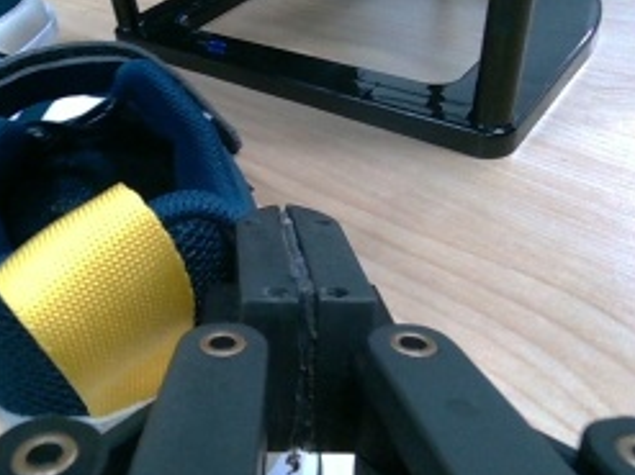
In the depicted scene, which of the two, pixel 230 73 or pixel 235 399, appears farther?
pixel 230 73

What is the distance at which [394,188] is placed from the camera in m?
0.24

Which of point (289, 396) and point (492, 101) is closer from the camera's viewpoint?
point (289, 396)

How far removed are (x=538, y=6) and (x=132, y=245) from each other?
1.017ft

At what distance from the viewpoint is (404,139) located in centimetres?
26.9

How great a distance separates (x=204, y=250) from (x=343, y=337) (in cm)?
4.0

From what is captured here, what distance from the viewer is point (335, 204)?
239 millimetres

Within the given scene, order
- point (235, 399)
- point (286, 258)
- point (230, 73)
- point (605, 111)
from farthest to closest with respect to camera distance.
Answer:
point (230, 73) → point (605, 111) → point (286, 258) → point (235, 399)

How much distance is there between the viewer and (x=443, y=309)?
19.8 centimetres

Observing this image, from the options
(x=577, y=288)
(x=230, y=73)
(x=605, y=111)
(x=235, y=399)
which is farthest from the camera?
(x=230, y=73)

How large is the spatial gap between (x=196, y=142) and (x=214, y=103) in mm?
173

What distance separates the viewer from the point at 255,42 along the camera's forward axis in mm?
328

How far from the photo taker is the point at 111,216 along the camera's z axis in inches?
3.79

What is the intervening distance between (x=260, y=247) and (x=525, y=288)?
137 millimetres

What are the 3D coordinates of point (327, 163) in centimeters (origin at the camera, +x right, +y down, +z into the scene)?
(0.4, -3.4, 25.9)

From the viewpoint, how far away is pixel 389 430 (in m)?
0.07

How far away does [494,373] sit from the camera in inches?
7.07

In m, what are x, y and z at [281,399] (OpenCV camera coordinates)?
(-0.005, 0.023, 0.080)

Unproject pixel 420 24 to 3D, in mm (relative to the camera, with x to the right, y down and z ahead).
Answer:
(63, -133, 355)

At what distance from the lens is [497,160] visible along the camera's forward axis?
0.833 ft

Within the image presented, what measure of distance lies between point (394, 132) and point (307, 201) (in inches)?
2.47

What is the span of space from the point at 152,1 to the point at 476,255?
13.54 inches

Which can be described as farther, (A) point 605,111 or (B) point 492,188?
(A) point 605,111
